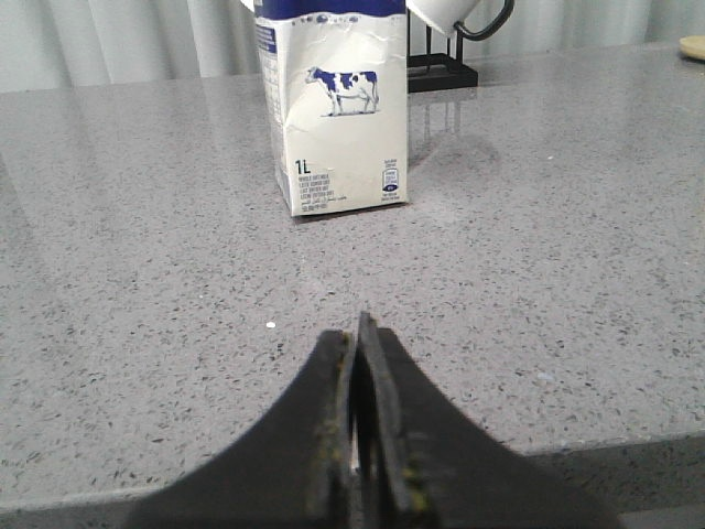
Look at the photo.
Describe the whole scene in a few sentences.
A speckled grey counter fills most of the view, and a white and blue carton with a picture of a cow stands near the back, its top cut off by the frame. Behind it to the right, a white mug with a dark handle hangs tilted by a black stand, and the edge of a round, tan object shows in the upper right corner. The dark, blurry tips of the gripper reach in from the bottom.
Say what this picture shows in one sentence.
A white and blue one-litre carton with a cow on it stands on a speckled grey countertop, with part of a white mug on a black stand behind it.
What is the distance between the camera and the surface at (587, 131)? Reply in plain English.
Looks like 43.7 cm.
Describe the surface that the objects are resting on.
They are resting on a speckled grey, stone-like countertop.
Camera-to-milk @ (336, 111) range? Reply in plain English.
About 29.6 cm from the camera.
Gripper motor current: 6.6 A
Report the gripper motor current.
The gripper motor current is 6.6 A.
